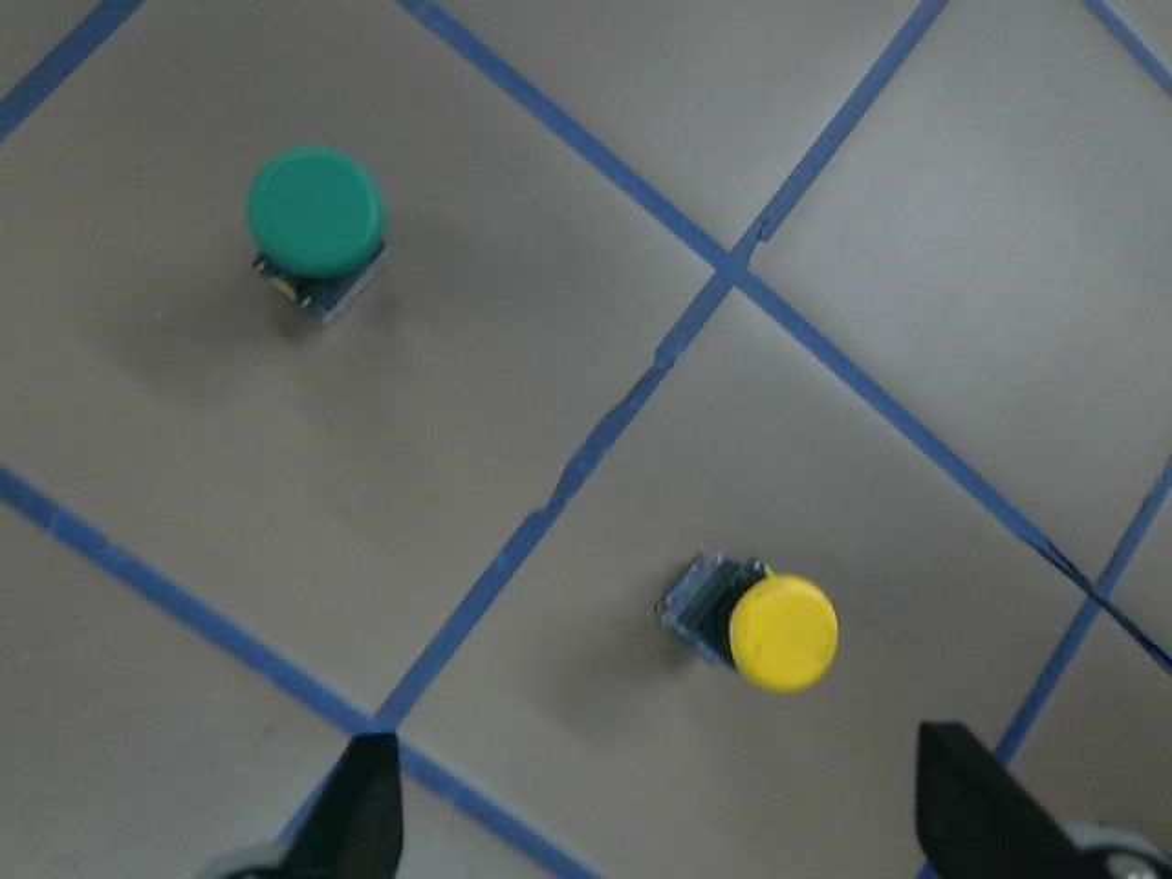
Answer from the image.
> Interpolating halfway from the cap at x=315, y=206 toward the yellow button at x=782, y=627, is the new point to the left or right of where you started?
right
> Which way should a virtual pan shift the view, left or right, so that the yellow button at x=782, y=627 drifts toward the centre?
right
